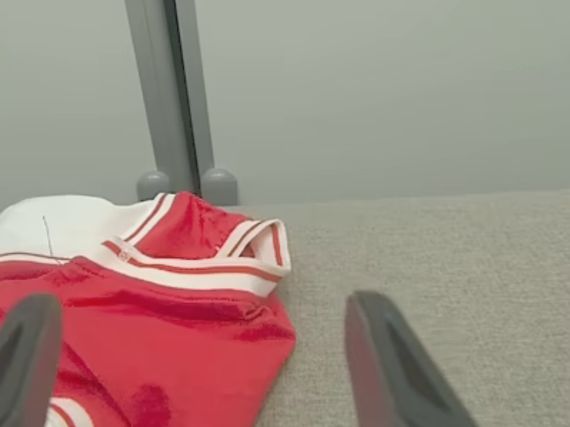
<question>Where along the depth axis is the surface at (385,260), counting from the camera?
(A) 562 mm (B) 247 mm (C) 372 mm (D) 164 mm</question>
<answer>(C)</answer>
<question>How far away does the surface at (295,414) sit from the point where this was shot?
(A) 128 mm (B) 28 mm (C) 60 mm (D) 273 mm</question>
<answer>(D)</answer>
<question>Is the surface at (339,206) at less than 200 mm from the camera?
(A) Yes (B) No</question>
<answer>(B)</answer>
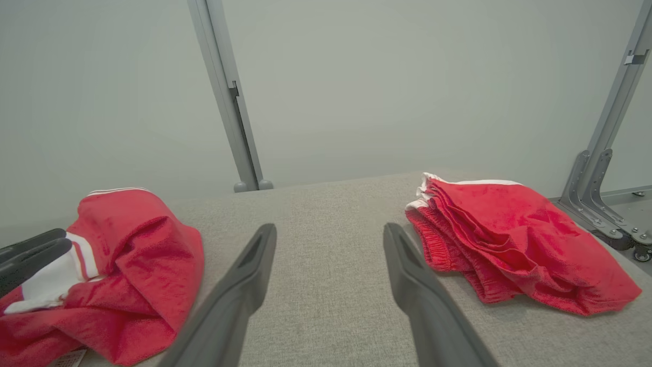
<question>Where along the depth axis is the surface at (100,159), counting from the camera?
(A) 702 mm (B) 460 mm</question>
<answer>(A)</answer>
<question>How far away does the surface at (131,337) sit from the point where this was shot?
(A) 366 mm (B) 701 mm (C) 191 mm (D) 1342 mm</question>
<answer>(C)</answer>
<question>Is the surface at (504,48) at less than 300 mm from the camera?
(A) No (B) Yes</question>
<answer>(A)</answer>
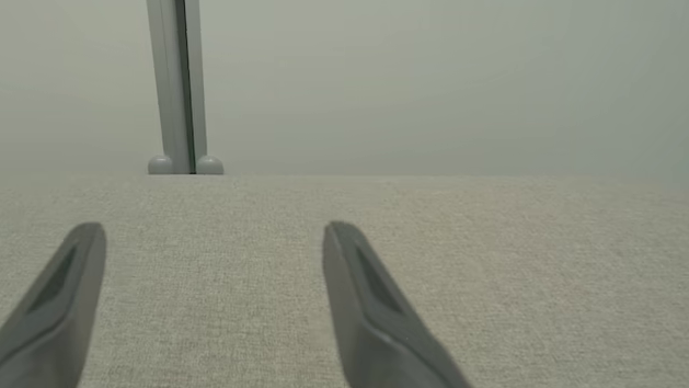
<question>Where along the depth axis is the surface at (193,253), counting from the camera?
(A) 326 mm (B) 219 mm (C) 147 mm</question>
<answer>(A)</answer>
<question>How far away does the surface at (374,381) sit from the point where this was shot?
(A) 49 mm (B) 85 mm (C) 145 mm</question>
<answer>(B)</answer>
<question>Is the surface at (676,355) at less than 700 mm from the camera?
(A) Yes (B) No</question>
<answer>(A)</answer>
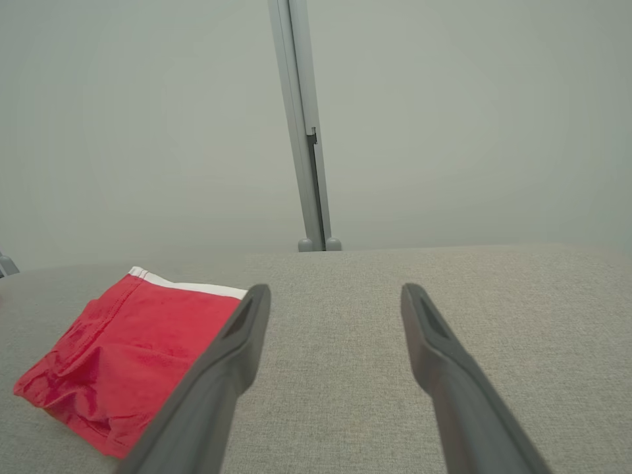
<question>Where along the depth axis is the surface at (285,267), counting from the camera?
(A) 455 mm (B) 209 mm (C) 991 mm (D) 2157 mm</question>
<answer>(A)</answer>
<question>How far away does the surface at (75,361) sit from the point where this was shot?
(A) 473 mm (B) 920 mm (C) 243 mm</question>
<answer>(C)</answer>
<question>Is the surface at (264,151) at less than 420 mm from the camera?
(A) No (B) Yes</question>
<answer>(A)</answer>
